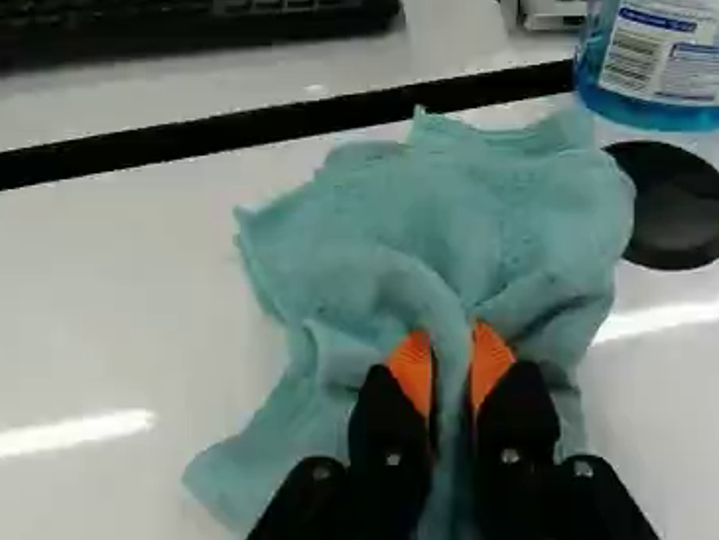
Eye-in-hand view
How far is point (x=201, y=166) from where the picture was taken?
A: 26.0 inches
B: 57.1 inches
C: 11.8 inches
C
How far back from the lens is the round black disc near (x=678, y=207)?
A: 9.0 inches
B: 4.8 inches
A
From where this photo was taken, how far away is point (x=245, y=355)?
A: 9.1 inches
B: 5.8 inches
A
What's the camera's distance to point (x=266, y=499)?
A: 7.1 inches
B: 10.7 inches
A
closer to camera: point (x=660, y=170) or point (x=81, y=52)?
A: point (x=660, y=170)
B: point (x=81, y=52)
A
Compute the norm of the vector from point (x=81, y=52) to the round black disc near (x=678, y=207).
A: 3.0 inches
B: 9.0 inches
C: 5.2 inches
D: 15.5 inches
D
